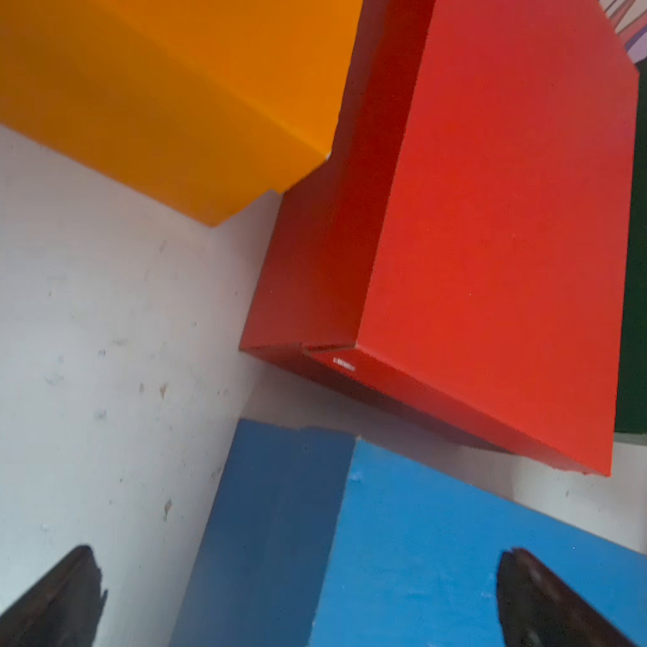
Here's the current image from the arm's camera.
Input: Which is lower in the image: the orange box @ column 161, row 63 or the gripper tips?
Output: the gripper tips
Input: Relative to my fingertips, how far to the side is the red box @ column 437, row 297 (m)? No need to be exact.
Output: 0.07m right
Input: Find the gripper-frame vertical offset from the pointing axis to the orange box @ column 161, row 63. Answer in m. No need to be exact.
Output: 0.10m up
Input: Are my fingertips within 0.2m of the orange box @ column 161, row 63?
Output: yes
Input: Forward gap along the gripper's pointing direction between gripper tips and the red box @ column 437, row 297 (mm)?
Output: roughly 130mm
